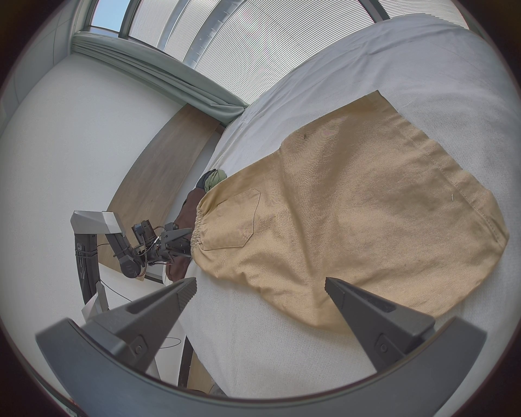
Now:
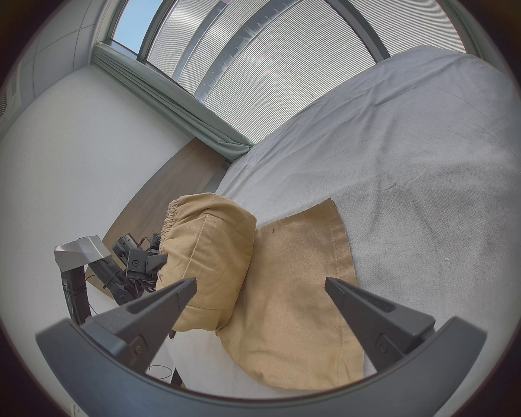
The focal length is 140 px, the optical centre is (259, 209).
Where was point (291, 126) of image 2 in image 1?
[286, 82]
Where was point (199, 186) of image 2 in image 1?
[194, 151]
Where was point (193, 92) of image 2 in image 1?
[181, 60]
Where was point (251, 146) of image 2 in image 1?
[245, 107]
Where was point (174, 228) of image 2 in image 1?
moved
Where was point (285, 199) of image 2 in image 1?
[279, 141]
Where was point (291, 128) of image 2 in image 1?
[286, 83]
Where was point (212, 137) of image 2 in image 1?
[204, 101]
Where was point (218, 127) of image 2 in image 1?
[209, 90]
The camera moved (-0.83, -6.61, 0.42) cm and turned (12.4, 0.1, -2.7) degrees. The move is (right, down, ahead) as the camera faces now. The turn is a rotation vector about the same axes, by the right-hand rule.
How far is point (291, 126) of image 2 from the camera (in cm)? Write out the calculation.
Match in image 1: (286, 82)
Lens distortion: too large to triangulate
Depth ≈ 74.5 cm
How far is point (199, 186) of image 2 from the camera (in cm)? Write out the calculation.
Match in image 1: (194, 151)
Lens distortion: too large to triangulate
Depth ≈ 113.5 cm
